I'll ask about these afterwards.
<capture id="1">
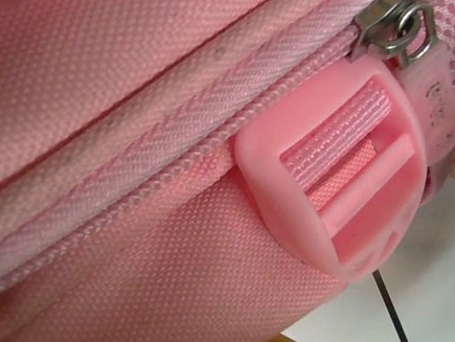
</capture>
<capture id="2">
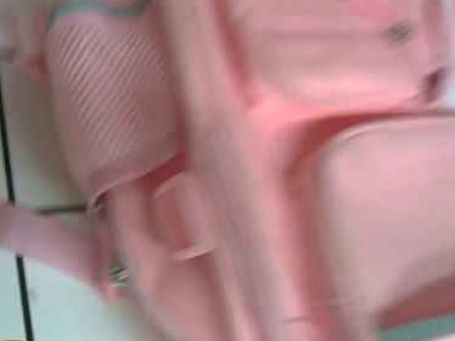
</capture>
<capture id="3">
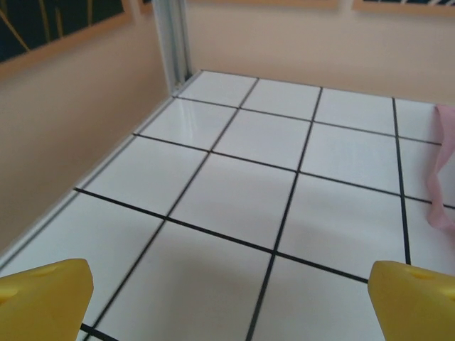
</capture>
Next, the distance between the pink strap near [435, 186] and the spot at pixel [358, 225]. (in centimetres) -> About 9.7 cm
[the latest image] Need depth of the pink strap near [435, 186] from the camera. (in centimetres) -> About 26.8 cm
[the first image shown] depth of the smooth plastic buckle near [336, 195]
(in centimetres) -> About 7.0 cm
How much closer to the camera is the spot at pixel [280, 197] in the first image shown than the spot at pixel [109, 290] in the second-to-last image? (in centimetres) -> 18.7 cm
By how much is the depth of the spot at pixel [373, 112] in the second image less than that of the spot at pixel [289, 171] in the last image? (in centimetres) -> 4.4 cm
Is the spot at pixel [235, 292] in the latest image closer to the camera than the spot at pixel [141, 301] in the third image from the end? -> No
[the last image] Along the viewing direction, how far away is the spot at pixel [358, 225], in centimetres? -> About 24.2 cm
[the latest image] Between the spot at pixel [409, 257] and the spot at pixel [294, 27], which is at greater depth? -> The spot at pixel [294, 27]
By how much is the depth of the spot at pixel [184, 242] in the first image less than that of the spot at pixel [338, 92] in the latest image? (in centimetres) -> 34.8 cm
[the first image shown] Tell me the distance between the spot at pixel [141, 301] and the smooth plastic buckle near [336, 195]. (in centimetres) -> About 3.6 cm
